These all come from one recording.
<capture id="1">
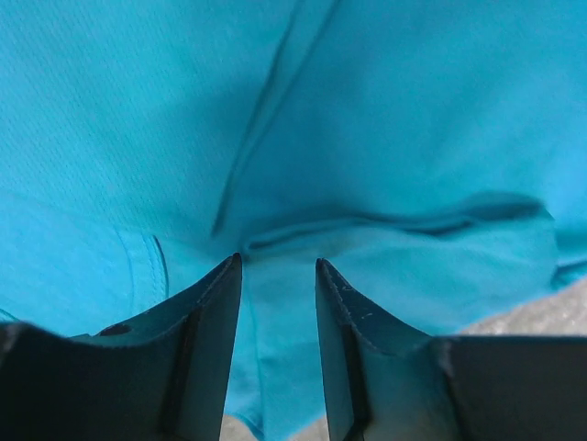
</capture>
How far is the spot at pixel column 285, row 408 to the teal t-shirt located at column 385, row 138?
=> About 16.4cm.
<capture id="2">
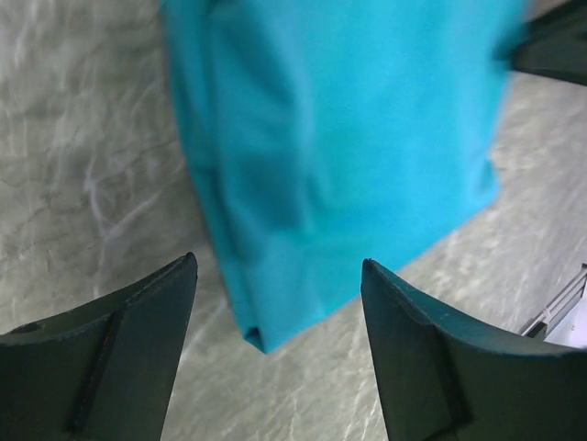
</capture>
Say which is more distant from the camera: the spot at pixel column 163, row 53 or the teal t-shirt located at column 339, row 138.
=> The teal t-shirt located at column 339, row 138.
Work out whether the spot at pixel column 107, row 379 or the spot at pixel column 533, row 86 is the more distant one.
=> The spot at pixel column 533, row 86.
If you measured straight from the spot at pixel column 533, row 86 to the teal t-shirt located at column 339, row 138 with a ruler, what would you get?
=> About 26.9cm.
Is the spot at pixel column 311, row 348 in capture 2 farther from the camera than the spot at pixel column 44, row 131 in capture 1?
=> Yes.
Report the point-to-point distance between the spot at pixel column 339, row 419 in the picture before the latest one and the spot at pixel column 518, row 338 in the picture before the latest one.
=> About 5.5cm.
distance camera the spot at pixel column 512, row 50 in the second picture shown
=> About 23.4cm.
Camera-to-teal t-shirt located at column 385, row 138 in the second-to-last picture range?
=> About 13.6cm.
